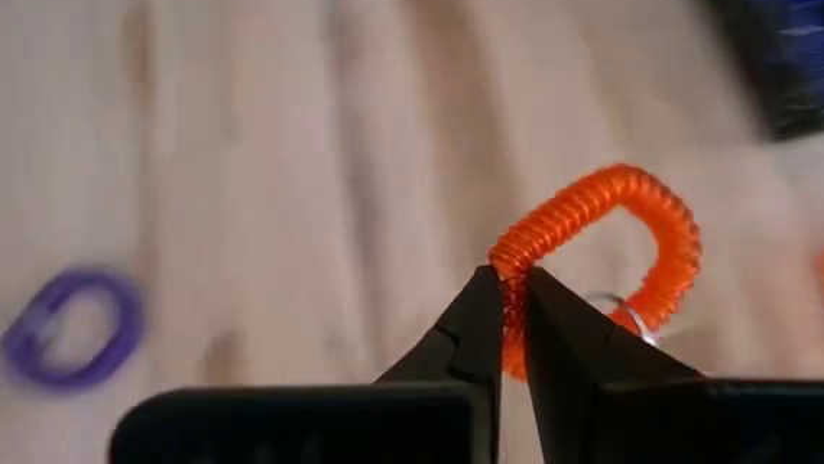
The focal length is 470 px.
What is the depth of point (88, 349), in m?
0.20
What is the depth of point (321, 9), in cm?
26.2
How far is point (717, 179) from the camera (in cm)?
25.4
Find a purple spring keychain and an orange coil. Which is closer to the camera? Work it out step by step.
Purple spring keychain: at (23, 343), depth ≈ 20.2 cm
Orange coil: at (618, 184), depth ≈ 10.7 cm
Comparison: 10.7 < 20.2
Closer to the camera: orange coil
